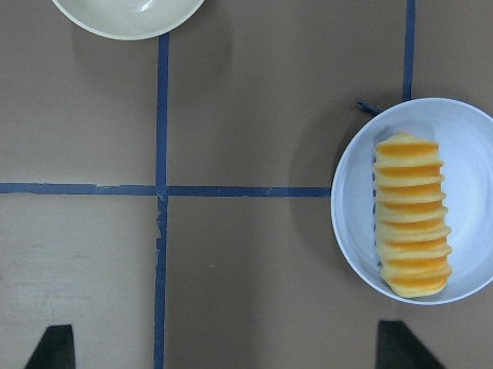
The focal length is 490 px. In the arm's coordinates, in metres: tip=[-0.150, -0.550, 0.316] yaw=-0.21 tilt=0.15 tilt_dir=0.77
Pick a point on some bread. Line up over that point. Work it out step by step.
Bread: at (413, 215)
Spot straight below the gripper: (172, 217)
Error right in the image ≈ 0.217 m
Error up in the image ≈ 0.002 m
Image right, in the arm's axes = (cos(yaw), sin(yaw)) = (cos(-0.21), sin(-0.21)) = (0.978, -0.208)
Image up, in the arm's axes = (-sin(yaw), cos(yaw)) = (0.208, 0.978)
Move = error right × image right + error up × image up = 0.217 × (0.978, -0.208) + 0.002 × (0.208, 0.978) = (0.213, -0.043) m
Goal = tip + move = (-0.150, -0.550) + (0.213, -0.043) = (0.063, -0.593) m
Distance to move = √(0.213² + (-0.043)²) = 0.217 m
Lined up before moving (within 0.02 m)? 0.217 ≥ 0.02, so no
